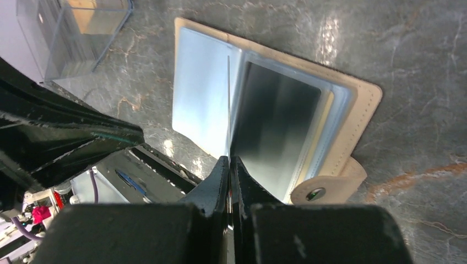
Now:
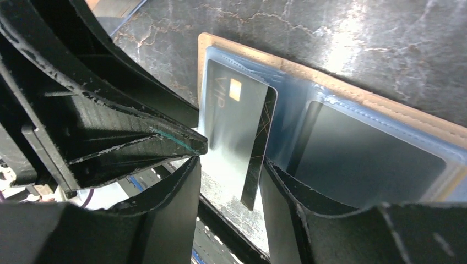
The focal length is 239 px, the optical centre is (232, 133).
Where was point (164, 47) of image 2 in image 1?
[145, 50]
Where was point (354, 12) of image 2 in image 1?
out of view
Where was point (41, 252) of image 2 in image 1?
on the gripper
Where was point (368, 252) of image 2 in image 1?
on the gripper
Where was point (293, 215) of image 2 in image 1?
on the gripper
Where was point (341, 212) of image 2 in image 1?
on the gripper
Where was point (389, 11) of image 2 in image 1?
out of view
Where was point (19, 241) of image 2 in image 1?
on the gripper
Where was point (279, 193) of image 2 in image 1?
on the gripper
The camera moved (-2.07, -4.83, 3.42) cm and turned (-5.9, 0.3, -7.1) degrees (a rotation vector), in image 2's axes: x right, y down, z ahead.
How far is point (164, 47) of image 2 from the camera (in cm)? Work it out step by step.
In image 1: (145, 50)
Lens distortion: small
Without the rotation = (145, 50) rotated by (5.9, -0.3, 7.1) degrees = (153, 10)
Parallax in y = 10 - 47 = -37 px
Pixels from centre = 10 - 133 = -123 px
Depth = (focal length * move down - pixels from centre * move ahead) / parallax = (239 * (-4.83) - (-123) * 3.42) / (-37) = (-1154.37 - (-420.66)) / (-37) = -733.71 / (-37) = 19.8 cm
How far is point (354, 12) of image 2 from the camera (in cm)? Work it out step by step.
In image 1: out of view, so can't triangulate
Depth ≈ 9.6 cm
